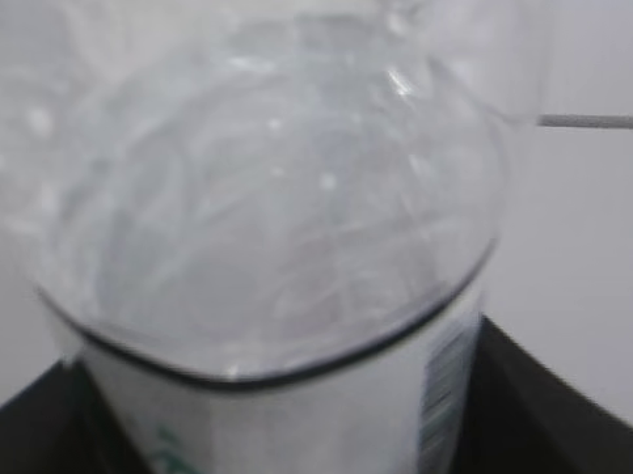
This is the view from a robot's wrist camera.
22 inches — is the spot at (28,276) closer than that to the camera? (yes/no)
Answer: yes
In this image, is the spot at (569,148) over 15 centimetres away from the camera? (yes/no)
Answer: yes
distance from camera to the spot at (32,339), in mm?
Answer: about 244 millimetres
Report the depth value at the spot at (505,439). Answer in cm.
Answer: about 8.0 centimetres
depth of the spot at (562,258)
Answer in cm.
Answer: about 27.9 centimetres
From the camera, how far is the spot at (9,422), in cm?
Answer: about 7.8 centimetres
